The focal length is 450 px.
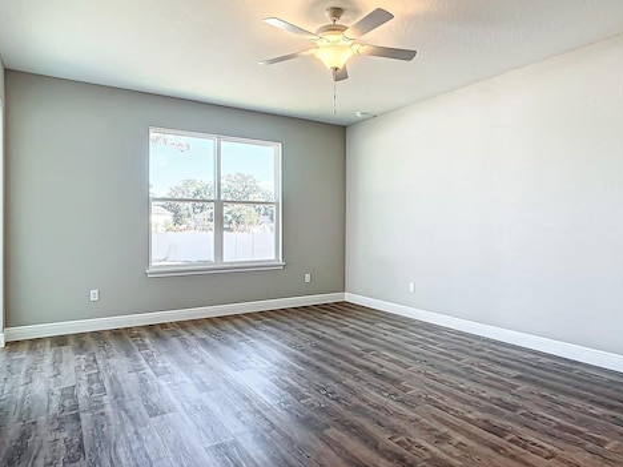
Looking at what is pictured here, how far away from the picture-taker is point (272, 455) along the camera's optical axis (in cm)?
234

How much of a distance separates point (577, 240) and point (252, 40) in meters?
3.26

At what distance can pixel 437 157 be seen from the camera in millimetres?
5262

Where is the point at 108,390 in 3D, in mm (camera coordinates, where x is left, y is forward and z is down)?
(1445, 3306, 1119)

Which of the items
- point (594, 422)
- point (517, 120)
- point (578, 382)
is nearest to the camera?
point (594, 422)

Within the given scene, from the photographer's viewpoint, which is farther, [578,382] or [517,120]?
[517,120]

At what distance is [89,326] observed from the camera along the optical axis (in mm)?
5070

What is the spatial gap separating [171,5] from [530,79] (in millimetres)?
3238

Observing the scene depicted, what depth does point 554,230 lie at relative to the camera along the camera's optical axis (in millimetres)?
4023

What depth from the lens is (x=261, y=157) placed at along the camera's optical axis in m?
6.22

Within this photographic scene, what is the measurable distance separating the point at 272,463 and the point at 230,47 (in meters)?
3.19

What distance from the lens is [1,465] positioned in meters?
2.31

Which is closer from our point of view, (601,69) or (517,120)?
(601,69)

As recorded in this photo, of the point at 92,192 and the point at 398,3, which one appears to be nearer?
the point at 398,3

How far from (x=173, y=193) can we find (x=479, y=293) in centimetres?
375

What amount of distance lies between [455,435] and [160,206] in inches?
166

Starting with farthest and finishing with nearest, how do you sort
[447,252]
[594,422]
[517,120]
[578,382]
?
[447,252] > [517,120] > [578,382] > [594,422]

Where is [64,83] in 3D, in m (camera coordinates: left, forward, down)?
(2.63, 4.89, -1.61)

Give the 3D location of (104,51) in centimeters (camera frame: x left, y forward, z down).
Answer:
(182, 401, -161)

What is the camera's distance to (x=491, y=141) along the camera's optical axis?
4591 mm

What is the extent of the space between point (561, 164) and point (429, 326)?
88.9 inches

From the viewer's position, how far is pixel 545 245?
411 centimetres

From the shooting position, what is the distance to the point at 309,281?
6607mm
